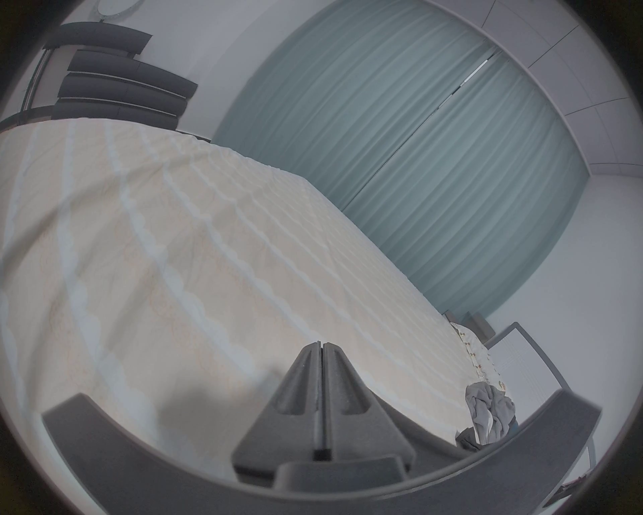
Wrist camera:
[request] When you look at this photo, can you tell me which of the two, the surface at (213, 184) or the surface at (172, 314), is positioned farther away from the camera that took it?
1) the surface at (172, 314)
2) the surface at (213, 184)
[reply] 2
[request] When you look at this photo, can you tell me which of the two, the surface at (376, 135) or the surface at (219, 248), is positioned farther away from the camera that took it?
1) the surface at (219, 248)
2) the surface at (376, 135)
[reply] 2
[request] When you look at this photo, can you tell me which of the two, the surface at (398, 117) or the surface at (299, 187), is positioned farther away from the camera that took it?
1) the surface at (398, 117)
2) the surface at (299, 187)
[reply] 1
[request] Distance between the surface at (219, 248) and the surface at (467, 337) please
1) 932 mm
2) 2337 mm
3) 1476 mm
4) 589 mm
[reply] 3
[request] The surface at (467, 337): more than 400 mm from the lens or not?
1) Yes
2) No
[reply] 1
[request] Work out how far the surface at (299, 187) is from the surface at (213, 184).
1) 509 mm
2) 271 mm
3) 1806 mm
4) 959 mm
[reply] 1
